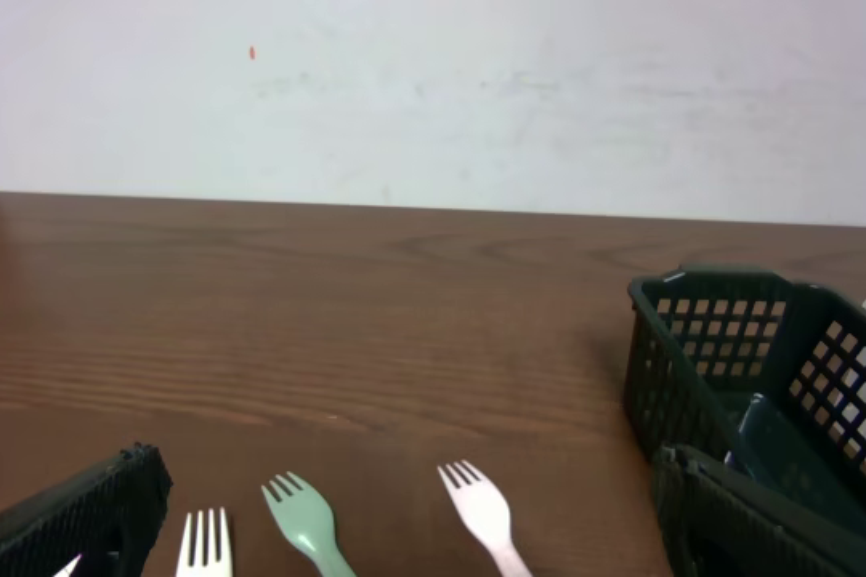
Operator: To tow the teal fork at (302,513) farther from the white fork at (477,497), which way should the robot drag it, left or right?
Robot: left
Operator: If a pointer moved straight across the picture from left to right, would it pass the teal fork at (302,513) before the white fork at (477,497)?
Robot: yes
